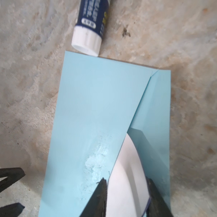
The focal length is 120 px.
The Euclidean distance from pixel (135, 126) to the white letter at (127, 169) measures 0.037 metres.
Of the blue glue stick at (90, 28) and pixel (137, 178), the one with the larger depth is the blue glue stick at (90, 28).
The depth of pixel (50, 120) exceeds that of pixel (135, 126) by 0.055 metres.
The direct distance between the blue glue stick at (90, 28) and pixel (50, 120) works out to 0.114 metres.
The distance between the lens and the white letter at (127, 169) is 0.097 metres.
